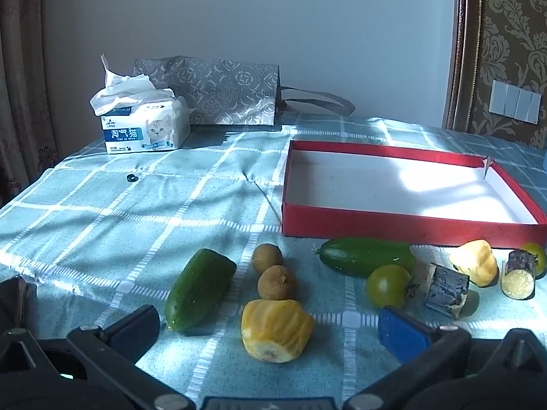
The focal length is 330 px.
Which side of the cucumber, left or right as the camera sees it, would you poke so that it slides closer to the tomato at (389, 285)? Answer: Left
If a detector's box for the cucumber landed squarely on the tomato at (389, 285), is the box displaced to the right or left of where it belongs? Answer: Right
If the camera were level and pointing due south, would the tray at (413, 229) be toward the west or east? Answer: West
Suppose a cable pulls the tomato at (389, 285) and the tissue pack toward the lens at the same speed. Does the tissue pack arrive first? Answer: No
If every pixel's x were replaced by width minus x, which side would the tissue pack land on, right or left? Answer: Right
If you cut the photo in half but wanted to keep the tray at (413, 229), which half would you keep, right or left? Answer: Right
